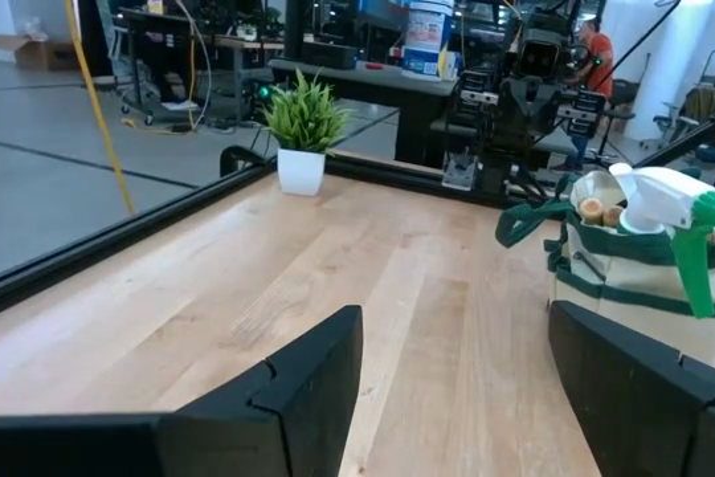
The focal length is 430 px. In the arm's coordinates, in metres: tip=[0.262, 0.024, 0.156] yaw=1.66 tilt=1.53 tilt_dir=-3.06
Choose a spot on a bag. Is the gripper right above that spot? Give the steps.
Bag: pixel (613, 270)
Where the gripper would land: below the picture
Offset right in the picture ≈ 0.133 m
Offset up in the picture ≈ 0.161 m
Picture right, in the arm's axes = (cos(yaw), sin(yaw)) = (cos(1.66), sin(1.66)) = (-0.089, 0.996)
Picture up, in the arm's axes = (-sin(yaw), cos(yaw)) = (-0.996, -0.089)
Move = offset right × picture right + offset up × picture up = 0.133 × (-0.089, 0.996) + 0.161 × (-0.996, -0.089) = (-0.172, 0.118) m
New position = tip + move = (0.262, 0.024) + (-0.172, 0.118) = (0.090, 0.142) m
Distance to move = √((-0.172)² + 0.118²) = 0.209 m
Lined up (within 0.02 m)? 0.209 ≥ 0.02, so no
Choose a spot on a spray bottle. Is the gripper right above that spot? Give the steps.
Spray bottle: pixel (678, 206)
Where the gripper would land: below the picture
Offset right in the picture ≈ 0.134 m
Offset up in the picture ≈ 0.126 m
Picture right, in the arm's axes = (cos(yaw), sin(yaw)) = (cos(1.66), sin(1.66)) = (-0.089, 0.996)
Picture up, in the arm's axes = (-sin(yaw), cos(yaw)) = (-0.996, -0.089)
Move = offset right × picture right + offset up × picture up = 0.134 × (-0.089, 0.996) + 0.126 × (-0.996, -0.089) = (-0.137, 0.122) m
New position = tip + move = (0.262, 0.024) + (-0.137, 0.122) = (0.125, 0.146) m
Distance to move = √((-0.137)² + 0.122²) = 0.183 m
Lined up (within 0.02 m)? 0.183 ≥ 0.02, so no
